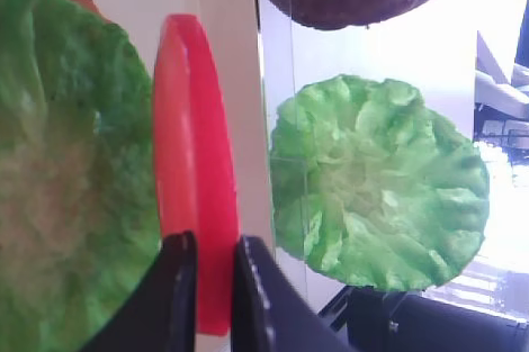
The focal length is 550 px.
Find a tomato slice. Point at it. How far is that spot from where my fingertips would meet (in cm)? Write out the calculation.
Where the fingertips would meet: at (215, 259), depth ≈ 12.1 cm
Tomato slice: at (193, 147), depth ≈ 10.7 cm
Ahead = object depth - fingertip depth = 10.7 - 12.1 = -1.4 cm
Right of the fingertips ≈ -0.5 cm
Down from the fingertips ≈ -2.5 cm
Straight-line distance = sqrt(ahead^2 + right^2 + down^2) = sqrt((-1.4)^2 + (-0.5)^2 + (-2.5)^2) = 2.9 cm
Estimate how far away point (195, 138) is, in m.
0.108
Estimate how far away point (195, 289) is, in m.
0.103
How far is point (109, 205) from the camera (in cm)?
18.5
